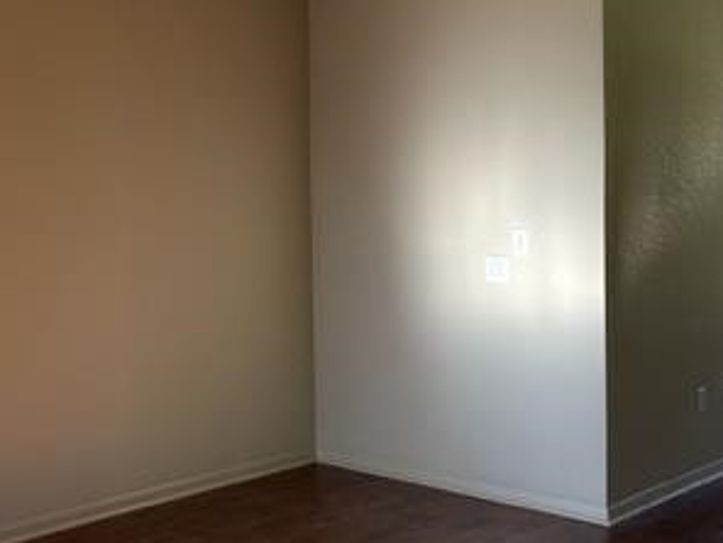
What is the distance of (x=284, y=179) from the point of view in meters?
5.53

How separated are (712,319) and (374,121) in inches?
68.7

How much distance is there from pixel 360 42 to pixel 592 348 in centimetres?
174

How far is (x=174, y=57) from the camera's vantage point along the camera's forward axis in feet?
16.2

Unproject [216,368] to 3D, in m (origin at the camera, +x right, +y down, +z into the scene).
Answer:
(-0.66, 0.44, 5.24)

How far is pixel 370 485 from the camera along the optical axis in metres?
5.35

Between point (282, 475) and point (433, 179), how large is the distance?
61.1 inches

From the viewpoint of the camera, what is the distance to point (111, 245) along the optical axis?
4.72m

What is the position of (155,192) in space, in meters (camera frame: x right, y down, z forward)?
(-0.89, -0.34, 4.90)

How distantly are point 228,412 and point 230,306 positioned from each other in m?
0.48

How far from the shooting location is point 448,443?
5273mm

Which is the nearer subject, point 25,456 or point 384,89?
point 25,456

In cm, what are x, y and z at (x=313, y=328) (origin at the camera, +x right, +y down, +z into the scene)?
(-24, 28, 571)

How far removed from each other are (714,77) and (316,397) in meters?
2.37

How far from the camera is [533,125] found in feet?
15.9

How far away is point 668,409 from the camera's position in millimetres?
5179

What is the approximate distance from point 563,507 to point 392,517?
695mm

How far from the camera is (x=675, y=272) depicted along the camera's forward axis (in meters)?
5.17

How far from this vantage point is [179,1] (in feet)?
16.2
